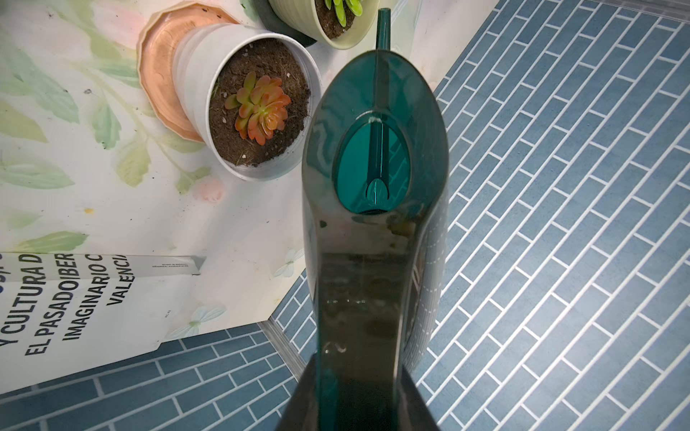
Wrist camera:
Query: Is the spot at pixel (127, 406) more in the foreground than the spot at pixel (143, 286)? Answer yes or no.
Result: No.
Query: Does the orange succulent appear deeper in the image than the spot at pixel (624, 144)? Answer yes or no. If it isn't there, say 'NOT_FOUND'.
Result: No.
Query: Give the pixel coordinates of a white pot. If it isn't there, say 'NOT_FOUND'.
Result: (194, 74)
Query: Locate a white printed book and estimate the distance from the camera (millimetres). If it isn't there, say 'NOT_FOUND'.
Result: (74, 298), 277 mm
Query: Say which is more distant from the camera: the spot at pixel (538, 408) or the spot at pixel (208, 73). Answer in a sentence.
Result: Ranking the spot at pixel (538, 408) and the spot at pixel (208, 73) by depth, the farther comes out as the spot at pixel (538, 408).
